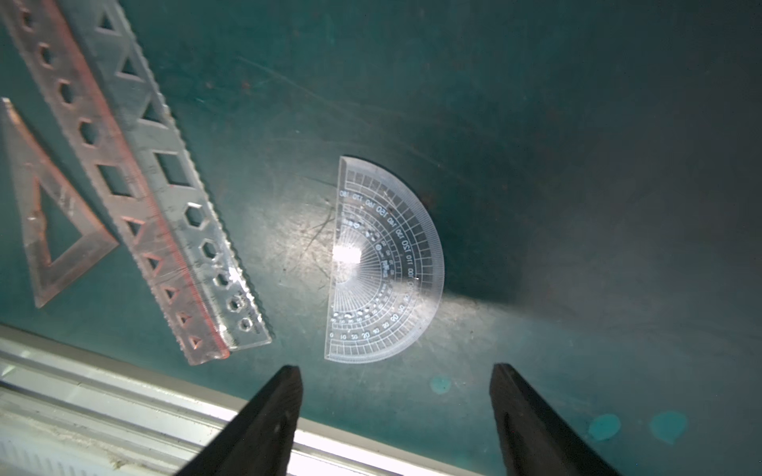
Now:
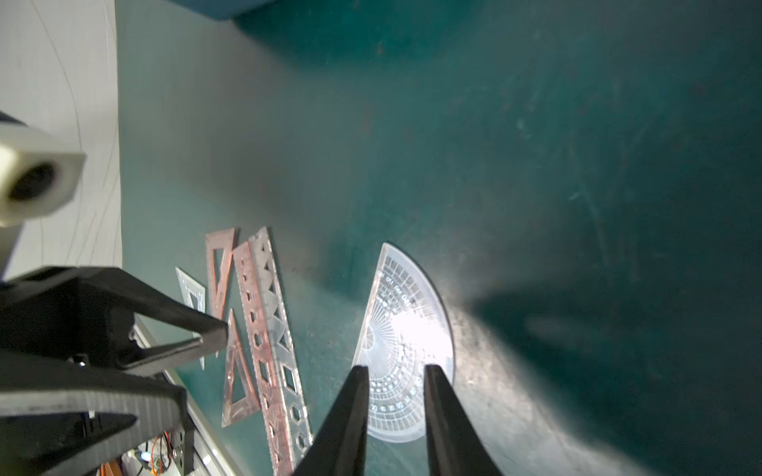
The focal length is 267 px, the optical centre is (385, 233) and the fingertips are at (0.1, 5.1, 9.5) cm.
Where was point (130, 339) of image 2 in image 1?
out of view
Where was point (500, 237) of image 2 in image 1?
out of view
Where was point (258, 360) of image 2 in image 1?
[98, 166]
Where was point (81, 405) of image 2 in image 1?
out of view
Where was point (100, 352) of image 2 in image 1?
out of view
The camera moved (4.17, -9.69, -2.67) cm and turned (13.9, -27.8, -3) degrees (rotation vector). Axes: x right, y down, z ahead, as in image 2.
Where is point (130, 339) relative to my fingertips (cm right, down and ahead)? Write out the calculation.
In image 1: out of view, so can't triangulate
Estimated depth ≈ 15.6 cm
Right of the camera ≈ -15.0 cm
Down from the camera ≈ 5.8 cm
From the fingertips = (right, down, depth) - fingertips = (-15.0, 5.8, 15.6) - (0.1, 5.1, 9.5) = (-15.1, 0.7, 6.1) cm
If I closed now, would that point be between the fingertips? no
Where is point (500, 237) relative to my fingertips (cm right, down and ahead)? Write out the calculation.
In image 1: out of view, so can't triangulate
Estimated depth ≈ 11.3 cm
Right of the camera = (x - centre x) * depth / focal length = (500 - 385) * 11.3 / 267 = 4.9 cm
Down from the camera = (y - centre y) * depth / focal length = (237 - 233) * 11.3 / 267 = 0.2 cm
From the fingertips = (right, down, depth) - fingertips = (4.9, 0.2, 11.3) - (0.1, 5.1, 9.5) = (4.8, -4.9, 1.8) cm
If I closed now, would that point be between the fingertips? no
